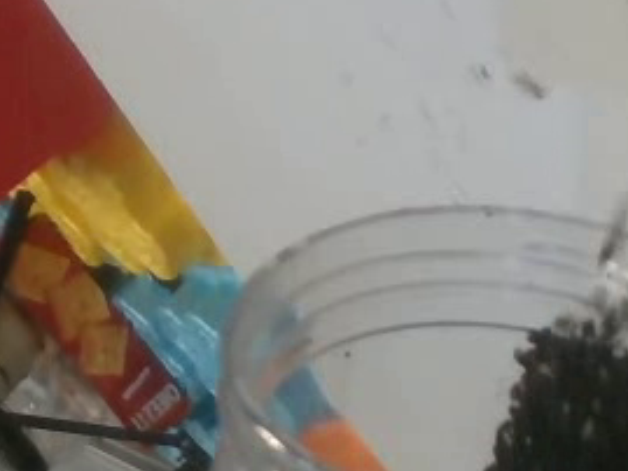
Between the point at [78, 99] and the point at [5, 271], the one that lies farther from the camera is the point at [5, 271].
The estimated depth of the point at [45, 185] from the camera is 1042 mm.
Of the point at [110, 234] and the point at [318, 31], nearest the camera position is the point at [318, 31].
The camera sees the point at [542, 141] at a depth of 429 mm.
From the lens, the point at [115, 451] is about 1554 mm away.
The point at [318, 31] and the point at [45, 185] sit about 595 mm from each other.
